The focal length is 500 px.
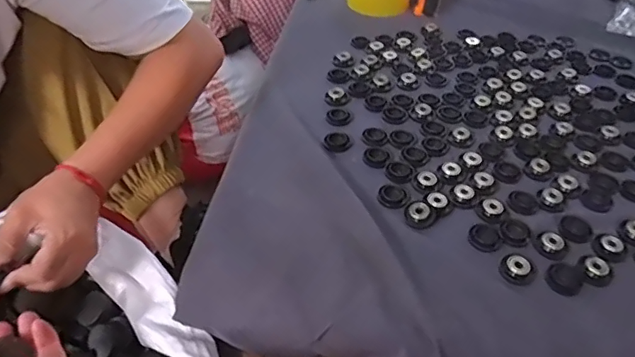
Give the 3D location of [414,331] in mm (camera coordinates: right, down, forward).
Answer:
(84, 131, 437)

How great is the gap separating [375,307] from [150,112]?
0.31 metres

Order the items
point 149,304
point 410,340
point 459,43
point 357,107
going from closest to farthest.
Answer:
point 410,340
point 149,304
point 357,107
point 459,43

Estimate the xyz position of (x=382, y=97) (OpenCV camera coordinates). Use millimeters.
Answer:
(91, -112, 684)

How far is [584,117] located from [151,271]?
1.882ft

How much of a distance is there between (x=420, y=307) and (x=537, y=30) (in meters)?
0.64

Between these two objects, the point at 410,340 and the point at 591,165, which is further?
the point at 591,165

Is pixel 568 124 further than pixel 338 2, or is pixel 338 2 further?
pixel 338 2

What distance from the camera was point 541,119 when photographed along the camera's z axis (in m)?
0.66

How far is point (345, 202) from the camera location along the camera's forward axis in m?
0.53

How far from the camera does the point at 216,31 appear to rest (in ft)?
3.50

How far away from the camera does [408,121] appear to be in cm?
64.5

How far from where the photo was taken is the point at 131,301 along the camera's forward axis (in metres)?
0.49

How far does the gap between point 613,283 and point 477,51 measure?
42.8 cm

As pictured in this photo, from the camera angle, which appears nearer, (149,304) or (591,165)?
(149,304)

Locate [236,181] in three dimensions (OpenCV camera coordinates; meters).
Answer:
(-0.090, 0.002, 0.563)

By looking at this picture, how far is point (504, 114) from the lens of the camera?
648 millimetres

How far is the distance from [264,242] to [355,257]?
9.2cm

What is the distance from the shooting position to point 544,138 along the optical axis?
2.061 ft

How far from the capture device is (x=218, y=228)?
515 millimetres

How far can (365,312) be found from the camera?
44.6 cm

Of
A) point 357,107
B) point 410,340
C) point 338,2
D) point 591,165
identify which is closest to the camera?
point 410,340

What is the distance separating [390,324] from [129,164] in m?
0.30
